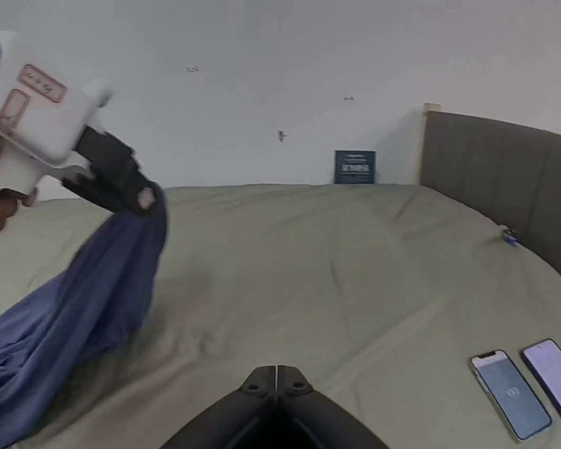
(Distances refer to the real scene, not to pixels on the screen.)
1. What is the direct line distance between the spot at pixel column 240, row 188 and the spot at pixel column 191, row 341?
Approximately 74.1 cm.
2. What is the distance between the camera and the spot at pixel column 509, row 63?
Approximately 104.5 cm.
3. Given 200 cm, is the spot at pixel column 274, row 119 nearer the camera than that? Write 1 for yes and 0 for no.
1
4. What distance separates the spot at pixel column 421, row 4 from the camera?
Approximately 95.6 cm.
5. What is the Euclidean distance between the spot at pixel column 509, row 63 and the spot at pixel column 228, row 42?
Approximately 132.4 cm.
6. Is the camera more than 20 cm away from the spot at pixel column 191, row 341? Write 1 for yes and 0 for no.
1
